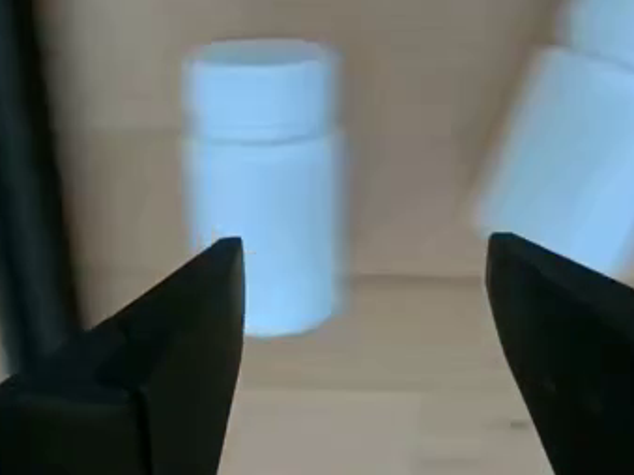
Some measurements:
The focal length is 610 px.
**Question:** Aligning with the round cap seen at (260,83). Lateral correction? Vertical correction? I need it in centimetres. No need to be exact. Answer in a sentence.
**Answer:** Move the gripper 2 centimetres to the left and 2 centimetres up.

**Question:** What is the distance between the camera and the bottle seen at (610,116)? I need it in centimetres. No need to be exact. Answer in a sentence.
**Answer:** It's about 14 centimetres away.

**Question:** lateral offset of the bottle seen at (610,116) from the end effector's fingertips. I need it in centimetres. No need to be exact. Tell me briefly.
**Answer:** Estimate: 6 centimetres to the right.

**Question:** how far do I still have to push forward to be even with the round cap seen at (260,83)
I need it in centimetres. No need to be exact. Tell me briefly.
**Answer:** About 5 centimetres, forward only.

